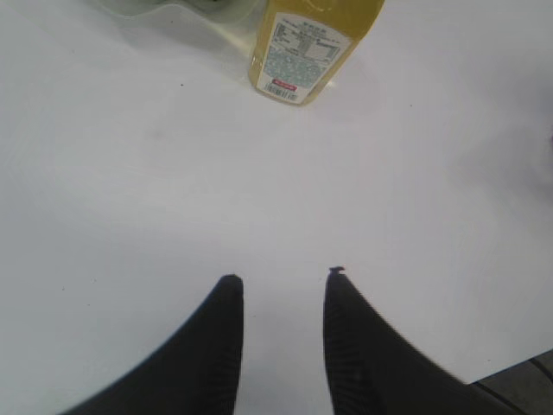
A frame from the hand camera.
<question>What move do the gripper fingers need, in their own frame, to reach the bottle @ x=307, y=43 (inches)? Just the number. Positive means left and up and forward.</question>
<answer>[-0.5, 2.6, 6.0]</answer>
